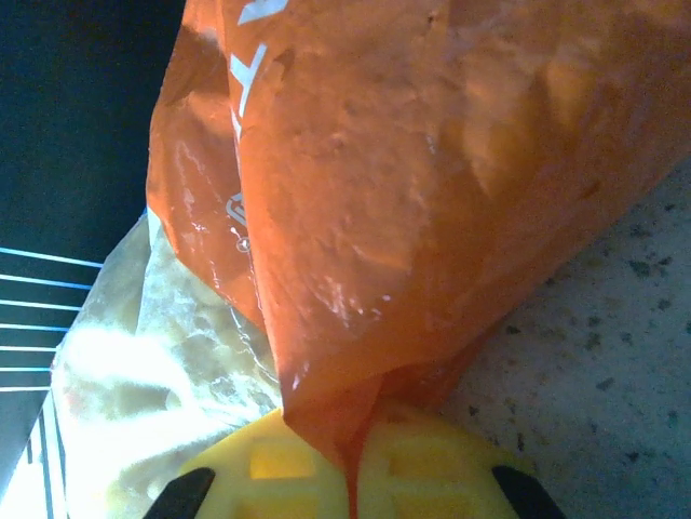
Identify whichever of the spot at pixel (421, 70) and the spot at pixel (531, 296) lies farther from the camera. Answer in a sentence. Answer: Out of the spot at pixel (421, 70) and the spot at pixel (531, 296), the one further from the camera is the spot at pixel (531, 296).
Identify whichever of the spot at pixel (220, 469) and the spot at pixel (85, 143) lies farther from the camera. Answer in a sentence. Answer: Out of the spot at pixel (220, 469) and the spot at pixel (85, 143), the one further from the camera is the spot at pixel (85, 143).
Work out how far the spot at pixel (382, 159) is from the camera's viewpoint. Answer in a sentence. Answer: From the look of it, the spot at pixel (382, 159) is 6.4 centimetres from the camera.
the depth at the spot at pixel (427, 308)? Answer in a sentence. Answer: The image puts the spot at pixel (427, 308) at a depth of 6.6 centimetres.
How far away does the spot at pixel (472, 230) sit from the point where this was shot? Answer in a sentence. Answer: Along the camera's viewing axis, the spot at pixel (472, 230) is 6.1 centimetres out.
